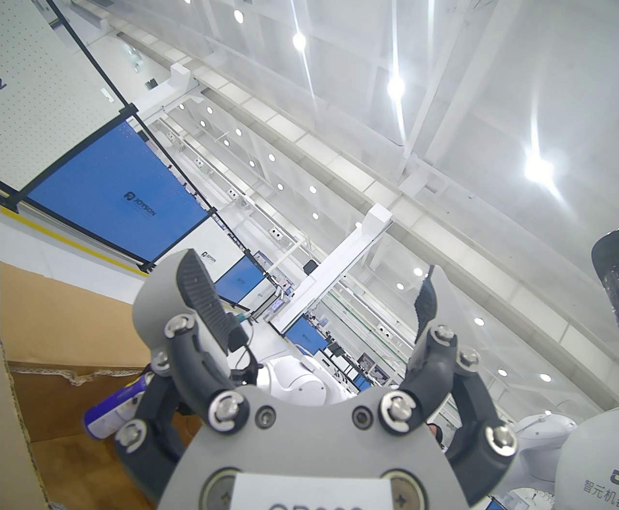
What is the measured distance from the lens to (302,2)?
6621 millimetres

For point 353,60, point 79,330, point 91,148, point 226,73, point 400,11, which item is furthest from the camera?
point 226,73

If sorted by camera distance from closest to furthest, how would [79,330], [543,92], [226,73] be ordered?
1. [79,330]
2. [543,92]
3. [226,73]

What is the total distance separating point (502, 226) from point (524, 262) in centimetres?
141.4

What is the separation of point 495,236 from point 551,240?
1517mm

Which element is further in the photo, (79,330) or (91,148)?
(91,148)

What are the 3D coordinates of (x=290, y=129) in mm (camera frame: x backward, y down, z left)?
(-9541, -5240, 1073)

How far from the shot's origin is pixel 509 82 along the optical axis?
5029 millimetres

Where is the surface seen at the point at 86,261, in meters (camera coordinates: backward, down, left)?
(-1.852, 0.056, 1.947)

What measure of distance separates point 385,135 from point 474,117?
9.415ft

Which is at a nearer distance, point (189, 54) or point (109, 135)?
point (109, 135)

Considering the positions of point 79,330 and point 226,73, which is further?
point 226,73

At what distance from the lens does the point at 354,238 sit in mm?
8850

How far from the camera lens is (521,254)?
7.322 m

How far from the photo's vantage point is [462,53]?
5.399 meters

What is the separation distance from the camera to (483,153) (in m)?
6.561

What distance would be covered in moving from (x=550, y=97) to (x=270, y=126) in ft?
29.329

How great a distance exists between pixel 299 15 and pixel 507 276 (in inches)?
430.83

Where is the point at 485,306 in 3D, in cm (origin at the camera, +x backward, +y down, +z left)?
(-820.6, 190.1, -615.7)

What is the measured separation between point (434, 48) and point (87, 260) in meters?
8.333

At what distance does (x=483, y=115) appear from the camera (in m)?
5.931

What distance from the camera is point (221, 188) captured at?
34.306 feet

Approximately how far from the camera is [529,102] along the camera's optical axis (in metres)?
4.997
